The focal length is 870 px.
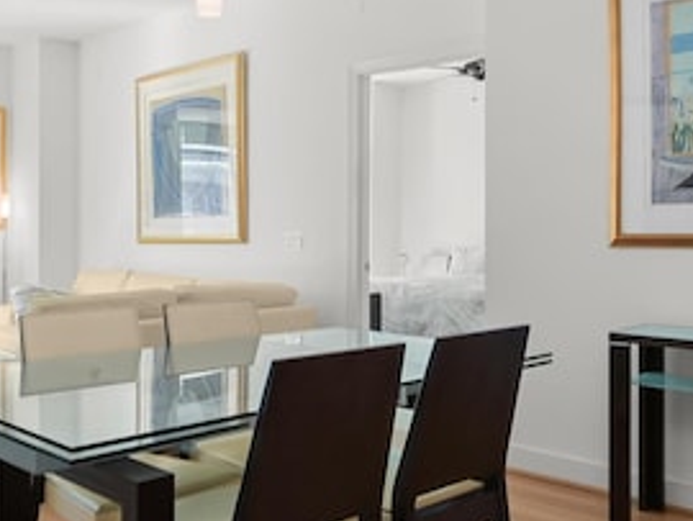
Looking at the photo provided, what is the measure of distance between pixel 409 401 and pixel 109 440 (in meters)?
0.90

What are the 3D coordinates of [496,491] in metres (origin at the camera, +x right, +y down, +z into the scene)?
(0.41, 0.63, 2.48)

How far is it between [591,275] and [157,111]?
12.0 feet

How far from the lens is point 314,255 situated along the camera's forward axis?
16.8 feet

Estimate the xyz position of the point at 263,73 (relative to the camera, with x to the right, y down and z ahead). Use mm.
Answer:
(-539, -1201, 5424)

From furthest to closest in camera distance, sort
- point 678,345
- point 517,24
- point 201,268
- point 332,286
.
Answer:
point 201,268 → point 332,286 → point 517,24 → point 678,345

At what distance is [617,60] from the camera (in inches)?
142

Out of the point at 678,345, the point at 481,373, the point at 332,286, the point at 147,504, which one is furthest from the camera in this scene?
the point at 332,286

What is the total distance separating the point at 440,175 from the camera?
7.53 metres

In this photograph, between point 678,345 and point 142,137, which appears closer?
point 678,345

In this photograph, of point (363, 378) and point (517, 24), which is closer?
point (363, 378)

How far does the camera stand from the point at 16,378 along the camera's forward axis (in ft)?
7.71

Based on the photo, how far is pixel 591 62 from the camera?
3716mm

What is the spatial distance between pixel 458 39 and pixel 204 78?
7.03ft

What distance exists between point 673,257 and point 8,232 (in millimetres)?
5530

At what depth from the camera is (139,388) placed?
2.27 m

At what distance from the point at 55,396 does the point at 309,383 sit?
0.74 metres

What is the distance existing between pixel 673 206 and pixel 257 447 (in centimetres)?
236

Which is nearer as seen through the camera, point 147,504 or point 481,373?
point 147,504

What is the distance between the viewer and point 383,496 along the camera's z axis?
2226 millimetres

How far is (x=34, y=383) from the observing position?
2294 millimetres

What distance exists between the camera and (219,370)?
8.31ft

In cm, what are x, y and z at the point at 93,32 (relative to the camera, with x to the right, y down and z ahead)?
(-204, -184, 673)
